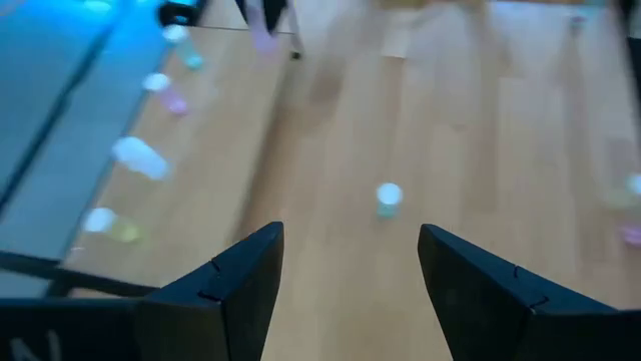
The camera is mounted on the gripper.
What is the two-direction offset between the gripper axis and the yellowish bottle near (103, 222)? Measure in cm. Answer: left by 24.4 centimeters; down by 9.9 centimeters
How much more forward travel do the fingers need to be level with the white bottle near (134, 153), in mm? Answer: approximately 266 millimeters
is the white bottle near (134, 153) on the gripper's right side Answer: no
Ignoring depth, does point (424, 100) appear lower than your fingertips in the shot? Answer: no
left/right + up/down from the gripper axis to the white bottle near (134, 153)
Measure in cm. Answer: left by 23.0 centimeters; down by 4.0 centimeters
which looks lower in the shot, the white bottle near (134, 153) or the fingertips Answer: the fingertips
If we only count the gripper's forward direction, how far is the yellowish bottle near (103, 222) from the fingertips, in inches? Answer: approximately 8.2 inches
